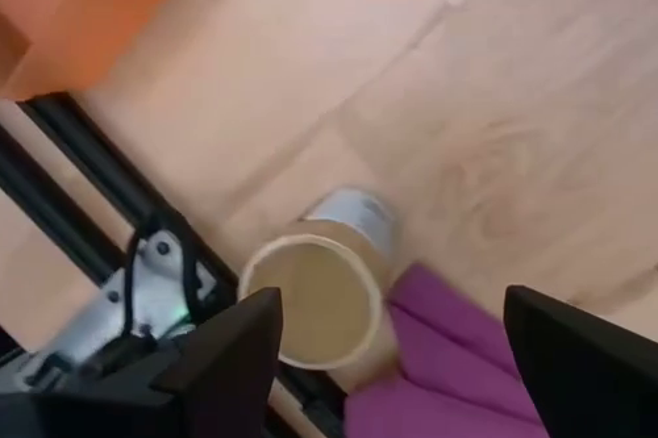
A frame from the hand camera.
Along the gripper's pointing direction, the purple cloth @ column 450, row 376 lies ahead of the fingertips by twelve centimetres.
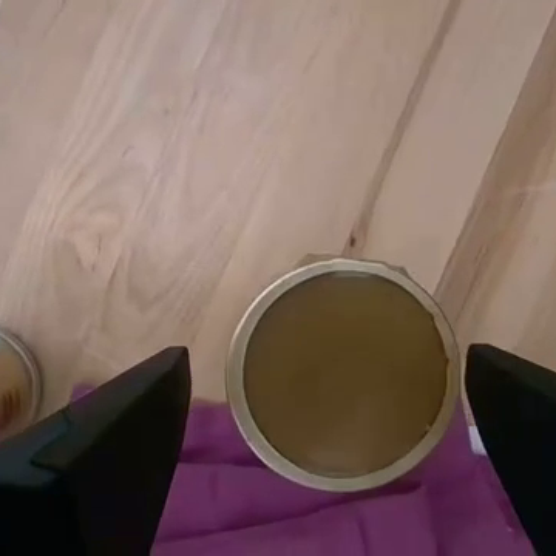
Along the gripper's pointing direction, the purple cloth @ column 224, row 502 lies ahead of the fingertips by seven centimetres.
